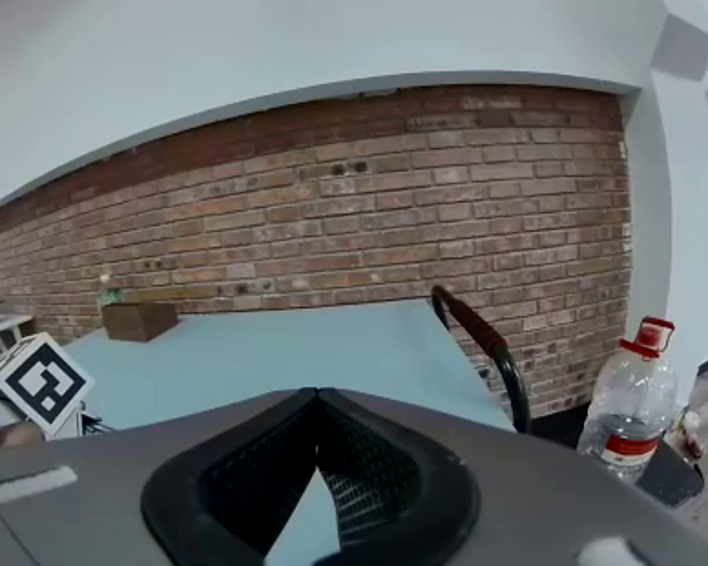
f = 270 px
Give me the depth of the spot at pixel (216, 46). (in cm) The spot at pixel (216, 46) sits about 57.4 centimetres away.
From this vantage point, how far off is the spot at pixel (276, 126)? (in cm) The camera is 76.2 centimetres from the spot at pixel (276, 126).
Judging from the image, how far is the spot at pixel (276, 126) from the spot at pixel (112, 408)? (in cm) They're about 85.9 centimetres apart.
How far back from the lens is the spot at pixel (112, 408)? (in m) Depth: 0.383 metres.
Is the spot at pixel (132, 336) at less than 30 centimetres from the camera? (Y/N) N
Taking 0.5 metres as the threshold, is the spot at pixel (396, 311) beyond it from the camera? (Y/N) Y
